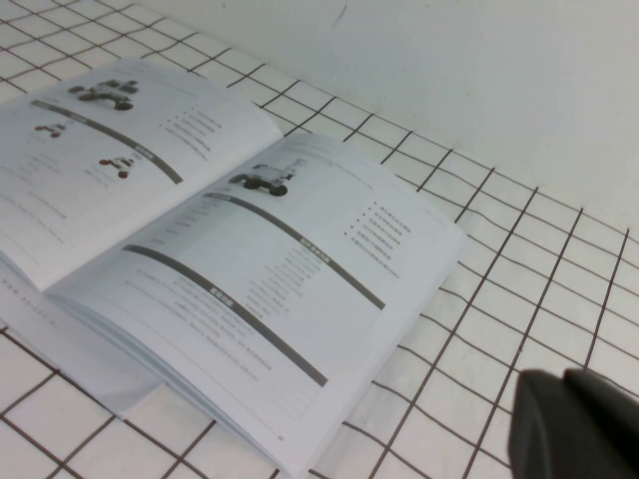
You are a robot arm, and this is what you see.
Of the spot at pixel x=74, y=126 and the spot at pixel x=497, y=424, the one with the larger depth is the spot at pixel x=74, y=126.
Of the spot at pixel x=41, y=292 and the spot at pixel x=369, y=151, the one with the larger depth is the spot at pixel x=369, y=151.
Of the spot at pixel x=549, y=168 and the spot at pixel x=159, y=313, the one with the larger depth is the spot at pixel x=549, y=168.
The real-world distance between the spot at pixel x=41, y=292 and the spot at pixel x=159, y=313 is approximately 3.4 inches.
